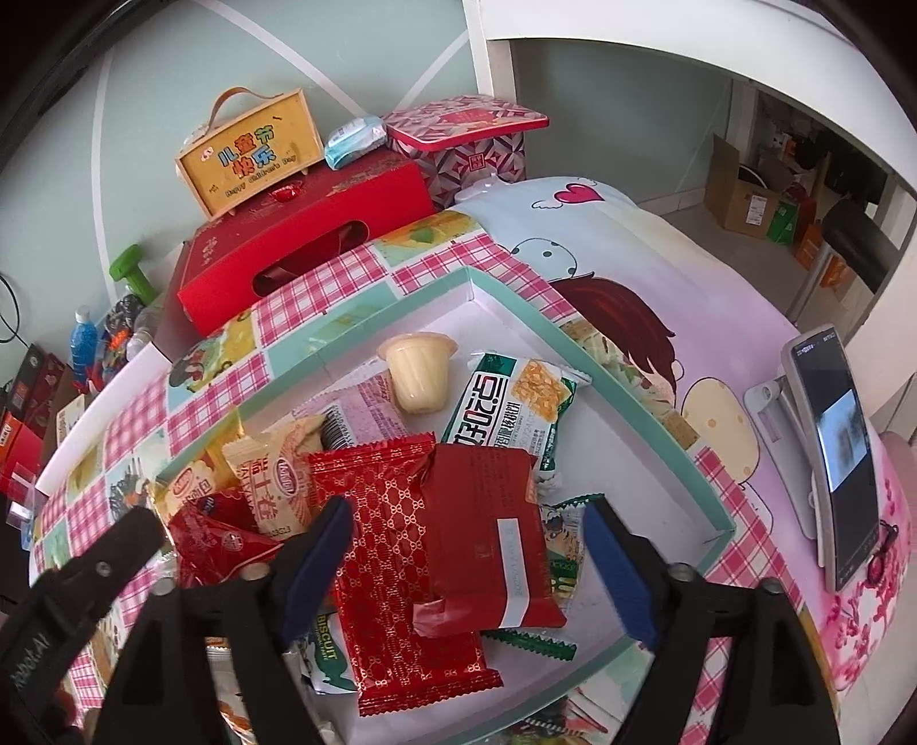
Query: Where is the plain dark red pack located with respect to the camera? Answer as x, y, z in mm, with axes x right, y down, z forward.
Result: (8, 46, 121)
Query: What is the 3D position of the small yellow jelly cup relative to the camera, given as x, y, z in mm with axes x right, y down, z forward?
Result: (-25, -17, 191)
